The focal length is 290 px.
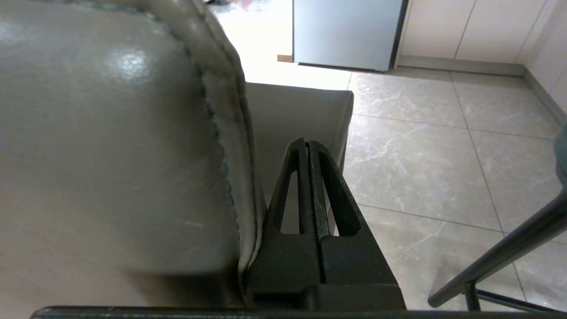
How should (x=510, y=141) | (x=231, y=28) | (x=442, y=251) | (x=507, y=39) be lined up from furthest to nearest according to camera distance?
(x=231, y=28)
(x=507, y=39)
(x=510, y=141)
(x=442, y=251)

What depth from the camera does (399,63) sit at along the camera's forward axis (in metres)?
1.86

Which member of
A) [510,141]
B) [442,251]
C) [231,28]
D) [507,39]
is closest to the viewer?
[442,251]

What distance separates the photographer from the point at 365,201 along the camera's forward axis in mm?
1036

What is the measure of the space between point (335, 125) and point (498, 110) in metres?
1.51

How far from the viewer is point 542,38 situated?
1558 millimetres

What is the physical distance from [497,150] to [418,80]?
0.67 meters

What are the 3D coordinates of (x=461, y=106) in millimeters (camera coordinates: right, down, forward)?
(940, -291, 1498)

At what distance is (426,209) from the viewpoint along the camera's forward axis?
1.00 meters

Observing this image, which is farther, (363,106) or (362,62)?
(362,62)

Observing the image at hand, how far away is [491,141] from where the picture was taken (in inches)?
50.38

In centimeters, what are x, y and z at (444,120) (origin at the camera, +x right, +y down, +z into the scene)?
(79.4, -20.0, 140.6)

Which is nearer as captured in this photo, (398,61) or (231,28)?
(398,61)

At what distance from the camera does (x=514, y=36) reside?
1.58 meters

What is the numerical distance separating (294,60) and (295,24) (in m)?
0.24

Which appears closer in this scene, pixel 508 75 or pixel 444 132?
pixel 444 132

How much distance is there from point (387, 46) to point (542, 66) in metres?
0.84

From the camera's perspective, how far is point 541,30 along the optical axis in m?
1.53

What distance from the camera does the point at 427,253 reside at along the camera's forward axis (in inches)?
34.55

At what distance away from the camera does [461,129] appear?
1.35 meters

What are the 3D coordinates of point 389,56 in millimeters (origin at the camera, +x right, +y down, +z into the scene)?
(656, -650, 1762)

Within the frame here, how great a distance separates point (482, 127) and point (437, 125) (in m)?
0.21

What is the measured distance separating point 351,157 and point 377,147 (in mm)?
145
